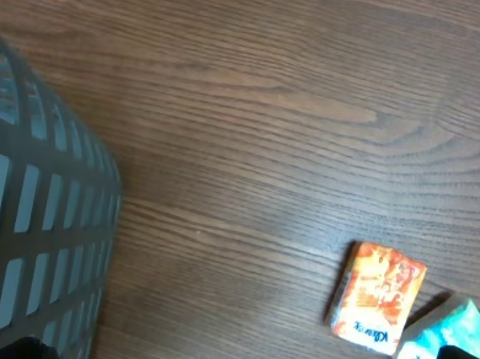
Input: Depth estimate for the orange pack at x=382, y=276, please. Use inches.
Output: Roughly 12.0 in from the viewpoint.
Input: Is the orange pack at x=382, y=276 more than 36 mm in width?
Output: yes
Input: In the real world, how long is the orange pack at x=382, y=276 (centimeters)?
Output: Maybe 7.7 cm.
